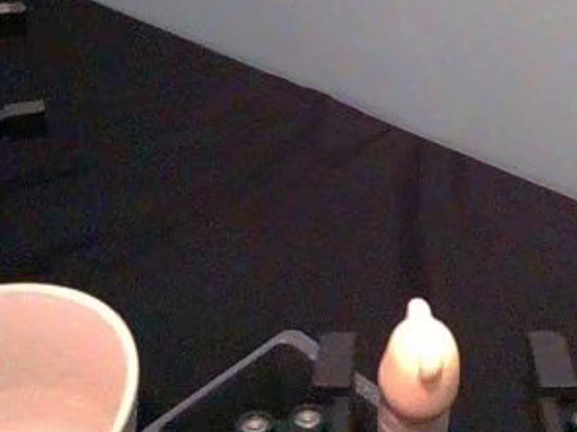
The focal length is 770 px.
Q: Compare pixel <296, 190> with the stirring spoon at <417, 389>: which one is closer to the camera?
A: The stirring spoon at <417, 389>
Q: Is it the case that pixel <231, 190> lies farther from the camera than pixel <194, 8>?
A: No
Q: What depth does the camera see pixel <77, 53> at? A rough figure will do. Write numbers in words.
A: Seven hundred thirty-six millimetres
